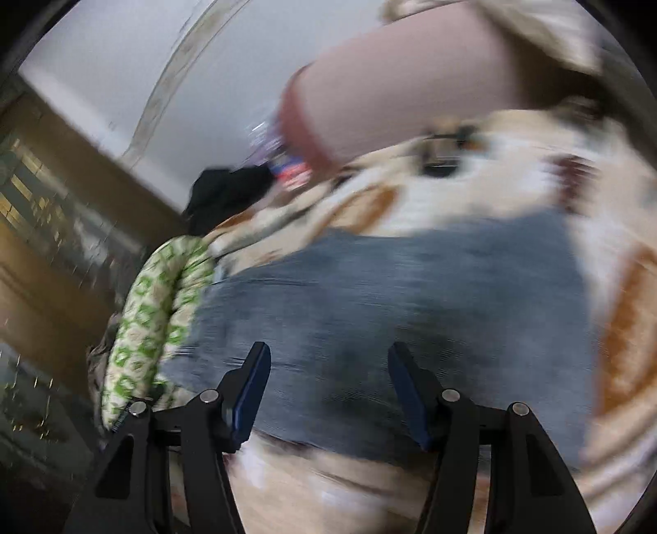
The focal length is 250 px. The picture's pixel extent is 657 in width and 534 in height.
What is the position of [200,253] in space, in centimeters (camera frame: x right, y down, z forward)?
(-27.8, -5.9, 49.7)

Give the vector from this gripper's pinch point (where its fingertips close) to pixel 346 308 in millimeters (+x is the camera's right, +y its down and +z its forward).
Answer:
(17, -11, 103)

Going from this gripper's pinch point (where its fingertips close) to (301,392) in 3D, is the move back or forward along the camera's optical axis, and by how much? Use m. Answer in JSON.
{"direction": "forward", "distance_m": 0.072}

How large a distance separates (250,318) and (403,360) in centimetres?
22.2

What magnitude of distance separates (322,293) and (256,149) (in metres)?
0.468

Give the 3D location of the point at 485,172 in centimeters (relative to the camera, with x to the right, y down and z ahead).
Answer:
(18.5, -12.5, 22.9)

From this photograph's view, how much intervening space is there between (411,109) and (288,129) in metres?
0.265

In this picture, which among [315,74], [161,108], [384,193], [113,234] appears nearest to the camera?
[384,193]

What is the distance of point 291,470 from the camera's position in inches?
7.34

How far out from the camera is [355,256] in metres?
0.256

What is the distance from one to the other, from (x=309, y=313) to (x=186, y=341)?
21.8cm

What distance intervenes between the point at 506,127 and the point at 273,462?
49.3 centimetres

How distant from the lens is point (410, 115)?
0.334 m

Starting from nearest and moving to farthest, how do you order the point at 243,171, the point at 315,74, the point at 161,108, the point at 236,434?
the point at 236,434
the point at 315,74
the point at 243,171
the point at 161,108

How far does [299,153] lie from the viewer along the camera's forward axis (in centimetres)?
49.2

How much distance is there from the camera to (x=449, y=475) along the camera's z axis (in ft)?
0.139

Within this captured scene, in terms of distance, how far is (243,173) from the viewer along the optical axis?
0.528 metres

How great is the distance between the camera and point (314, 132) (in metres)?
0.426

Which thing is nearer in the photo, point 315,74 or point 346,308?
point 346,308

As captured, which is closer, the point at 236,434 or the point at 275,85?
the point at 236,434

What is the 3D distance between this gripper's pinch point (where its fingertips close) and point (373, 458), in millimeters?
107

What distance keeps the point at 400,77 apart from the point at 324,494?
1.789 ft

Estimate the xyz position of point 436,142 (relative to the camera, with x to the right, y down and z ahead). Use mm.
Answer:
(134, -169, 253)

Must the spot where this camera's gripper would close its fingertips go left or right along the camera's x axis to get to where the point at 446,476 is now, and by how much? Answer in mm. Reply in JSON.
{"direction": "right", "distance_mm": 29}

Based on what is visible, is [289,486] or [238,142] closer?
[289,486]

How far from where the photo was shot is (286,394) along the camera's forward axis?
205 mm

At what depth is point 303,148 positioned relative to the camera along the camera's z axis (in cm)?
47.3
